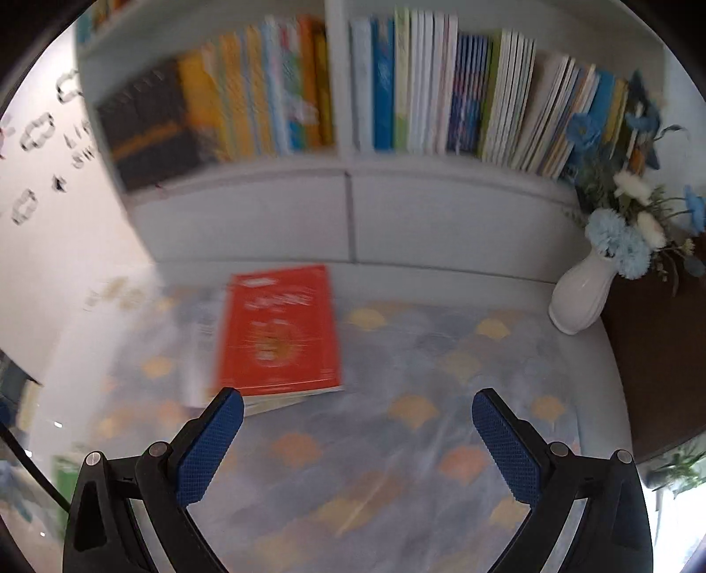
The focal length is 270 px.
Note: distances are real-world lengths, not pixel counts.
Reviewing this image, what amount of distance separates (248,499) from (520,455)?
291 millimetres

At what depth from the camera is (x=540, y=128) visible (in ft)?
0.813

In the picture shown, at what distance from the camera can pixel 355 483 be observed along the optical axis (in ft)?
0.821

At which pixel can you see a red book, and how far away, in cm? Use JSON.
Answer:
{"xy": [279, 330], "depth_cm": 37.2}

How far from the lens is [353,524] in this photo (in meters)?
0.219

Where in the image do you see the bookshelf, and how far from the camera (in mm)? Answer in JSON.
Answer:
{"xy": [348, 211], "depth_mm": 380}

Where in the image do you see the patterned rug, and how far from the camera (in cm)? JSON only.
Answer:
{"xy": [397, 463], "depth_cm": 26.2}

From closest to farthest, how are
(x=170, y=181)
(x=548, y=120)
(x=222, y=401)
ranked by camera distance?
(x=222, y=401), (x=548, y=120), (x=170, y=181)

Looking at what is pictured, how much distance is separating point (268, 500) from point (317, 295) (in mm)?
296

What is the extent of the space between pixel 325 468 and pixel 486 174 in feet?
1.405

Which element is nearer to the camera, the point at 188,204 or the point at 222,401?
the point at 222,401

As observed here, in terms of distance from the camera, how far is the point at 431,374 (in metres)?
0.336

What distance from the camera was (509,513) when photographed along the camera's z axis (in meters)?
0.207

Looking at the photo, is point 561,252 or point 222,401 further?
point 561,252

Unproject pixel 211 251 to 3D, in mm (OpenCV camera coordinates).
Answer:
(-281, -115, 469)

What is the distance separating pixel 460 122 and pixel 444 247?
0.198m

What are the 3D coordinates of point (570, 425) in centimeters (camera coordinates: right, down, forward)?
(31.0, 16.7, 27.6)

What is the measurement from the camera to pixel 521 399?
307 mm

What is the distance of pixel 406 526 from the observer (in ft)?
0.693

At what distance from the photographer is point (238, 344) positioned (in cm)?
35.8
